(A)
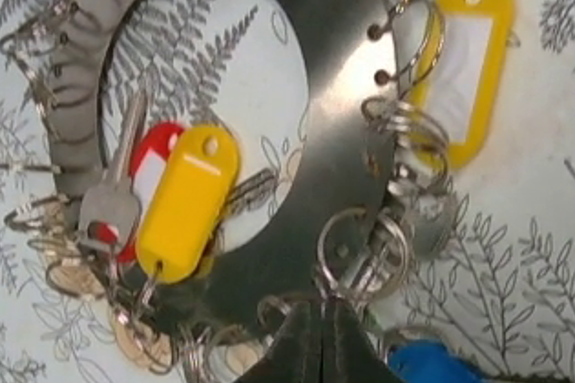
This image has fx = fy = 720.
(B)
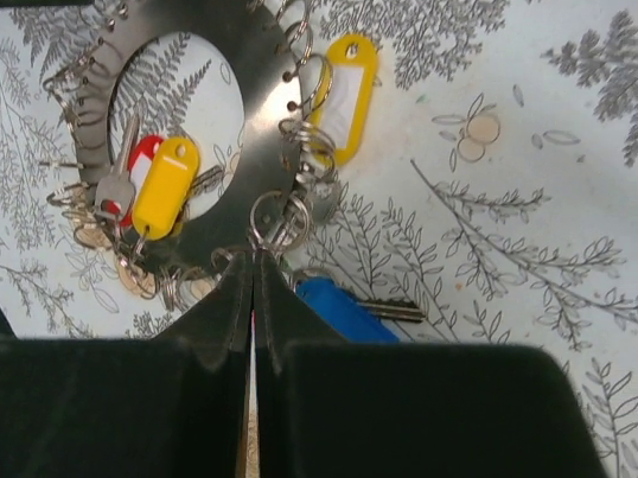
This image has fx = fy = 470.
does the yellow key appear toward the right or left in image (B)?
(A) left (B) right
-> A
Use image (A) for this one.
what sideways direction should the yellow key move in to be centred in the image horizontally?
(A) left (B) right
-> B
